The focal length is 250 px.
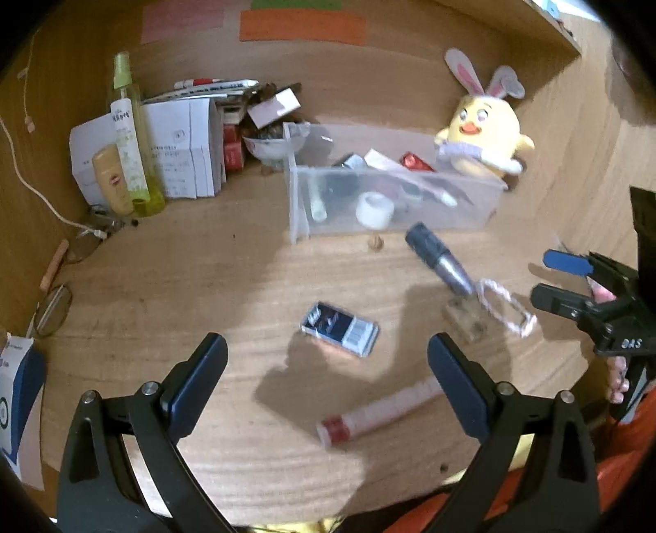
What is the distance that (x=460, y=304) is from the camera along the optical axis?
19.1 cm

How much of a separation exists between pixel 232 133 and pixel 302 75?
0.17 metres

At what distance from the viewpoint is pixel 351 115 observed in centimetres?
40.8

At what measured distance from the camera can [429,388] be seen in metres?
0.14

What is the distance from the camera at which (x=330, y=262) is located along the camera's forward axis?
9.08 inches

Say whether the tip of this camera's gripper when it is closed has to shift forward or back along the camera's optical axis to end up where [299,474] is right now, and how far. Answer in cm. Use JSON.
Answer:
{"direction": "back", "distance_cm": 2.4}

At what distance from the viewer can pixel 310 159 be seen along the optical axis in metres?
0.34

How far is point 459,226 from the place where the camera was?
28.2 cm

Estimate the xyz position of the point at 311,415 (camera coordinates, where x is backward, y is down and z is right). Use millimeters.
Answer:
(-135, 92, -10)

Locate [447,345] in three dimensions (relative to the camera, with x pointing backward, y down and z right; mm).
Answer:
(-94, 34, 51)

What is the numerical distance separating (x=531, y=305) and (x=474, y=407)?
0.22m

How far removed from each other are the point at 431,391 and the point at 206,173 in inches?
12.55

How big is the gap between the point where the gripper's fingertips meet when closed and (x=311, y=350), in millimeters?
46

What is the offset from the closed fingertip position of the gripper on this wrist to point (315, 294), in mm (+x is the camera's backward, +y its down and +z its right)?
(-73, -11, -9)

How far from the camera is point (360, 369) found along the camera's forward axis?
0.522 ft

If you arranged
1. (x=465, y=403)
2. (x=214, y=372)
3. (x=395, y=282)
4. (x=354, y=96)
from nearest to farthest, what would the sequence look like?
1. (x=465, y=403)
2. (x=214, y=372)
3. (x=395, y=282)
4. (x=354, y=96)

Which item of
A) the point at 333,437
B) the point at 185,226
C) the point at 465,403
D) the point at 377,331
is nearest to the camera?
the point at 465,403

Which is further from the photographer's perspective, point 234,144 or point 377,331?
point 234,144

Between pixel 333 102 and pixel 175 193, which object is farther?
pixel 333 102

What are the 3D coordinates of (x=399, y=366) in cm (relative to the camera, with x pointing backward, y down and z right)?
(-16.2, 7.1, 5.0)

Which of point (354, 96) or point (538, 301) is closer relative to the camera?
point (538, 301)

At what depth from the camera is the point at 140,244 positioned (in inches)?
9.00

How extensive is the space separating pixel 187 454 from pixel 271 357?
91 mm

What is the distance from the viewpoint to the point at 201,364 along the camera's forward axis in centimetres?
8.1

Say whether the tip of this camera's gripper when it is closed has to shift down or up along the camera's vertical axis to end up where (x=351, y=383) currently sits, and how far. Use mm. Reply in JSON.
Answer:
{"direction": "down", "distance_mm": 43}

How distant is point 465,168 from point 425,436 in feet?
1.12

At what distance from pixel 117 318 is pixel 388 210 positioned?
0.917 feet
